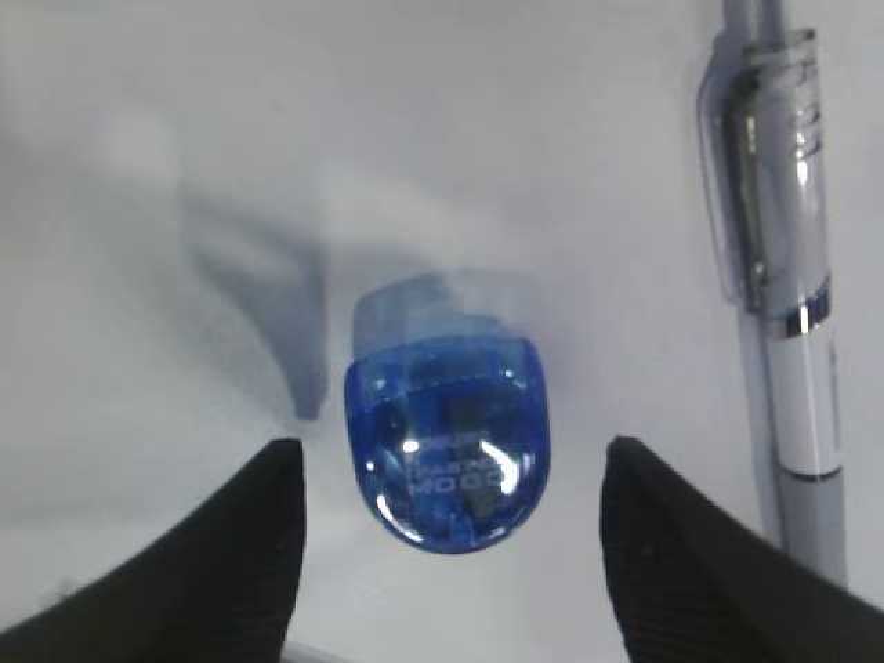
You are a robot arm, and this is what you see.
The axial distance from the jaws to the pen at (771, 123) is 1.4 cm.
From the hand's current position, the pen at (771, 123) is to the right.
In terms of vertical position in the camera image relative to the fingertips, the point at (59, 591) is further down.
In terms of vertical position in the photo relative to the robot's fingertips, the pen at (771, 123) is further up.
